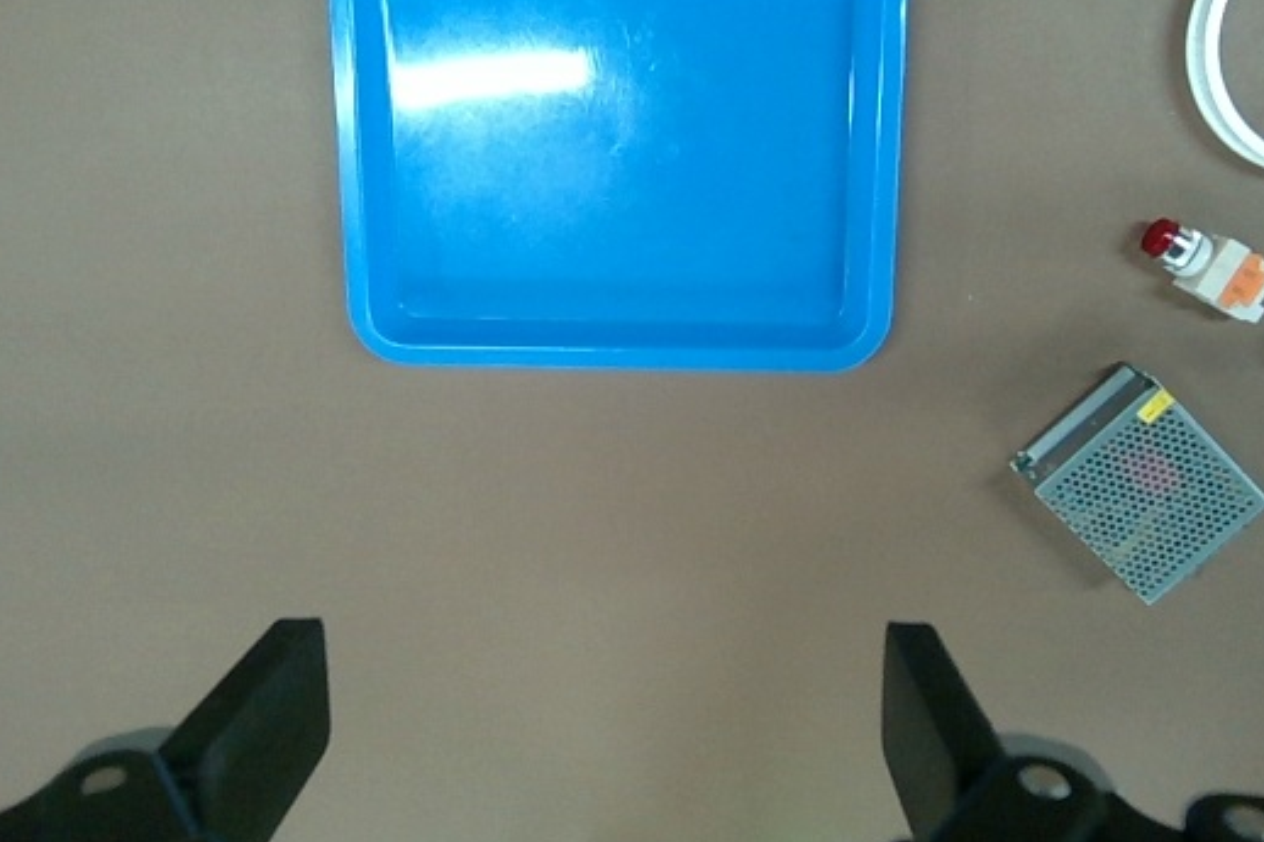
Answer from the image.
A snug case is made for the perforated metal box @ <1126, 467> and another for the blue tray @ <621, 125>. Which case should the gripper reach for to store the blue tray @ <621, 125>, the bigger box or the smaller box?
the bigger box
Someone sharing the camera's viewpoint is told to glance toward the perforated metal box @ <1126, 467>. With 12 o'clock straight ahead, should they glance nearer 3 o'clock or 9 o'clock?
3 o'clock
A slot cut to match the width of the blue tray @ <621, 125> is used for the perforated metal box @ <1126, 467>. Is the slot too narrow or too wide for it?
too wide
